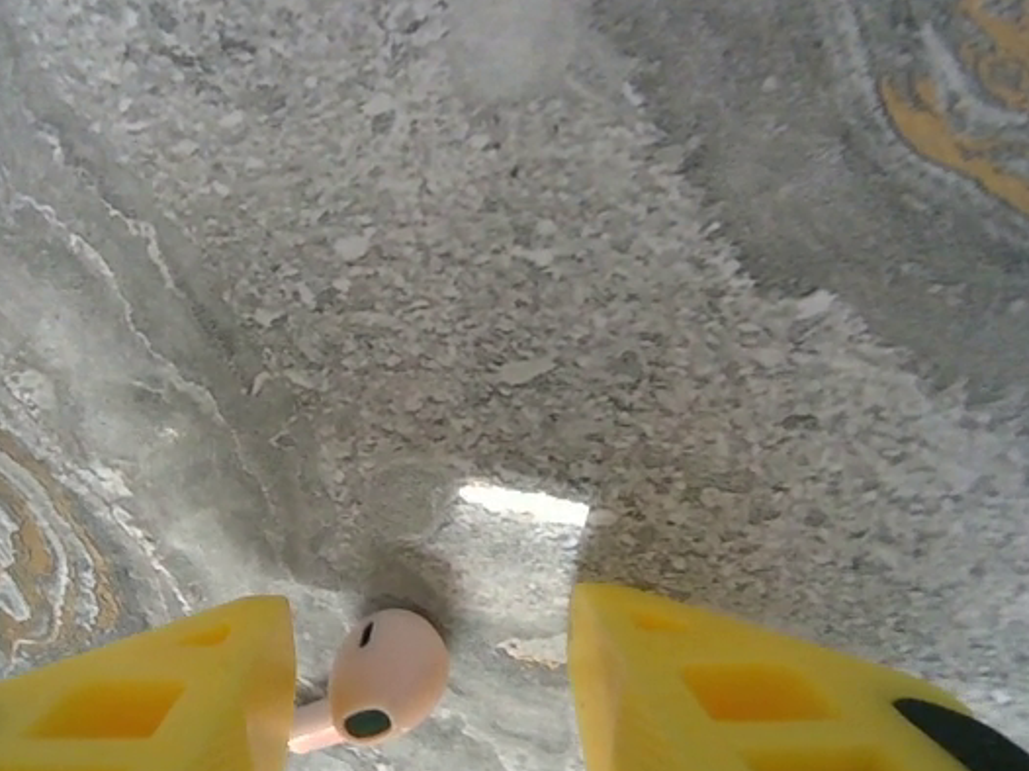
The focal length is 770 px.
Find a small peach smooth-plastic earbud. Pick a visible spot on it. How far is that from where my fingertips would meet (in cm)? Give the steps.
Where the fingertips would meet: at (429, 624), depth ≈ 9.3 cm
Small peach smooth-plastic earbud: at (390, 668), depth ≈ 9.2 cm
Forward = object depth − fingertip depth = 9.2 − 9.3 = -0.1 cm
Right of the fingertips ≈ -0.5 cm
Down from the fingertips ≈ 0.5 cm
Total distance = √(forward² + right² + down²) = √((-0.1)² + (-0.5)² + 0.5²) = 0.7 cm
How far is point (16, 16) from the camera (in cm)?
8.0
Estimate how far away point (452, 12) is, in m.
0.071
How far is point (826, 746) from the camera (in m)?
0.058
